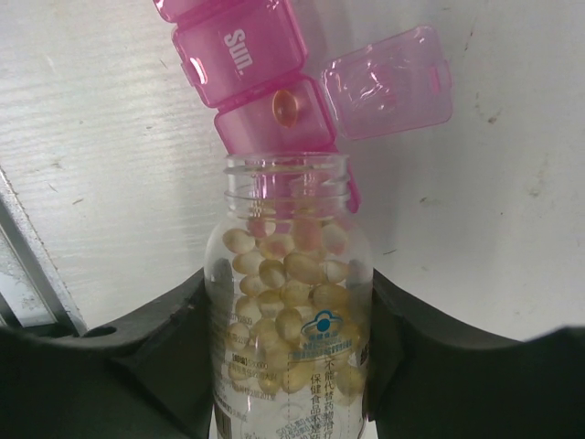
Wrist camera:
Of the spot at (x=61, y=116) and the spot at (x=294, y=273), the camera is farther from the spot at (x=61, y=116).
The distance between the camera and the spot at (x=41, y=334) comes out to 201 millimeters.
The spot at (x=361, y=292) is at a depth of 100 millimeters.
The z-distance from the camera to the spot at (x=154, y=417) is 72 millimeters.
